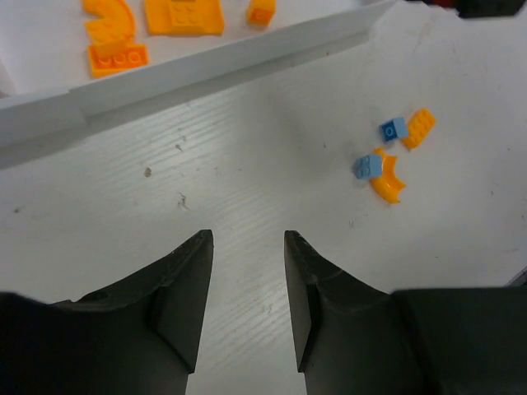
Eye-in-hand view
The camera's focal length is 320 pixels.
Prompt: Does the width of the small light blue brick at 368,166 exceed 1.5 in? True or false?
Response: false

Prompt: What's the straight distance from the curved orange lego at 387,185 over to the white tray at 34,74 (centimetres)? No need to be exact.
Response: 24 cm

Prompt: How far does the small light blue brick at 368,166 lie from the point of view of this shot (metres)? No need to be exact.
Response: 0.23 m

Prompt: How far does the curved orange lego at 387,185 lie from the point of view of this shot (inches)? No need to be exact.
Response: 9 in

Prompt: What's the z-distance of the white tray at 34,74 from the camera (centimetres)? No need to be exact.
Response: 18 cm

